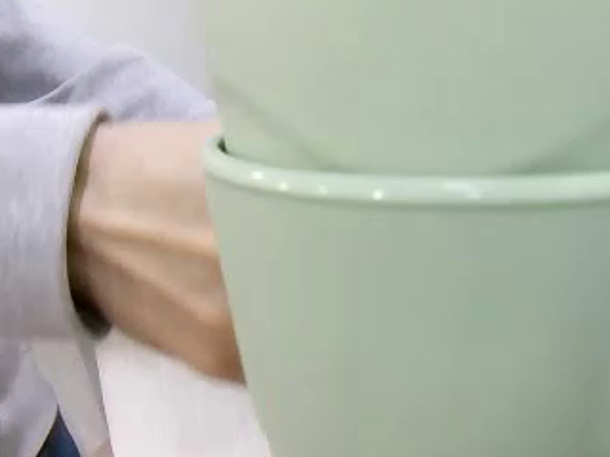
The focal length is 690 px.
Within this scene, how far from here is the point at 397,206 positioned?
6.3 centimetres

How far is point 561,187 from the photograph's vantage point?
0.059 metres

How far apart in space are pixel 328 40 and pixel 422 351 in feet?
0.104

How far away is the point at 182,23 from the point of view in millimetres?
2936

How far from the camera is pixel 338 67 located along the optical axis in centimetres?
6.4

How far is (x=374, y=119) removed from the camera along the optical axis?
6.4 cm

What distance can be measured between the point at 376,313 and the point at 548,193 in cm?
2.1

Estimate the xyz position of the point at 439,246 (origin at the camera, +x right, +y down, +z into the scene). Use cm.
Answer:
(1.2, 0.2, 6.3)

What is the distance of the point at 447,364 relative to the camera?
0.068 meters

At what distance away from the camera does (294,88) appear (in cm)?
6.7

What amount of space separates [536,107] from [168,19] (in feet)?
9.717

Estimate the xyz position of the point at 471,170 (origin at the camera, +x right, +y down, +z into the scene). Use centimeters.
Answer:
(1.5, -0.5, 6.2)

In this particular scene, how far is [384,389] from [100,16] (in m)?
2.481

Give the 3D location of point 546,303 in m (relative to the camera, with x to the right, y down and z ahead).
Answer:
(0.023, 0.007, 0.063)

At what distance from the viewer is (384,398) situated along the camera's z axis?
0.238 feet

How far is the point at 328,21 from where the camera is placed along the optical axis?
62mm
